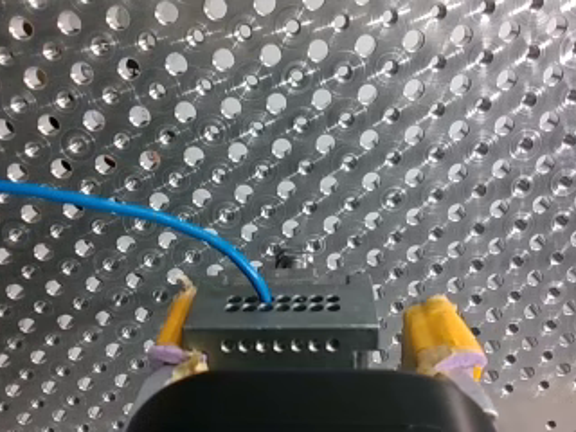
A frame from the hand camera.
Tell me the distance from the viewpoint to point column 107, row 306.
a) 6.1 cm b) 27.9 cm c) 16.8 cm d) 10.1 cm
b
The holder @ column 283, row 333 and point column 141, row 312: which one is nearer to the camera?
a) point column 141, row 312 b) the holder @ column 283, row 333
b
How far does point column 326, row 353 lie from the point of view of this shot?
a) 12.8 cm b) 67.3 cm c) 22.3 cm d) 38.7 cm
a
